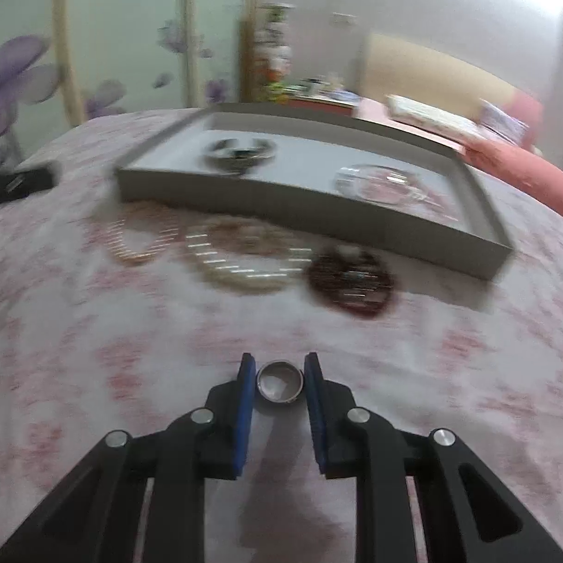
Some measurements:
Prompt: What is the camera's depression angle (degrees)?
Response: 48

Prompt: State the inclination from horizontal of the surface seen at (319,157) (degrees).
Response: 1

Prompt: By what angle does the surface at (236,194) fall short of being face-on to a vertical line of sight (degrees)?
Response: 86

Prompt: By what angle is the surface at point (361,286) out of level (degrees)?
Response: 17

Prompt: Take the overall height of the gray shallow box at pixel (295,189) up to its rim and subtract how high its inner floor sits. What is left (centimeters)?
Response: 3.2

